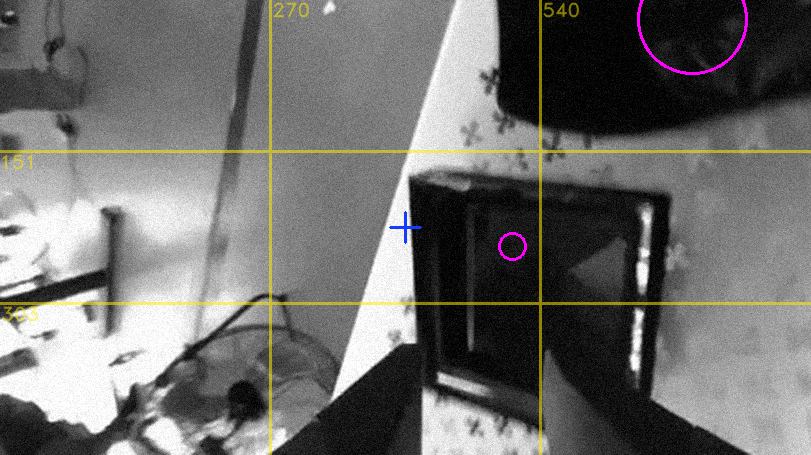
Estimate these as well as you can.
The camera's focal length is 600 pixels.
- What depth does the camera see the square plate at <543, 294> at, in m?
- 0.15 meters
